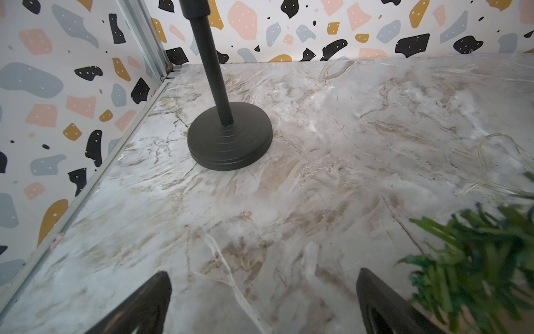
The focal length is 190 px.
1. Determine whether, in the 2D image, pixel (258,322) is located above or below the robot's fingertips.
Pixel (258,322) appears below the robot's fingertips in the 2D image.
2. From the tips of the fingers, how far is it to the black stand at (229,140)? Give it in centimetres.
The fingertips are 16.4 centimetres from the black stand at (229,140).
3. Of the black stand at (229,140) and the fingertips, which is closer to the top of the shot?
The black stand at (229,140) is nearer the top of the shot than the fingertips.
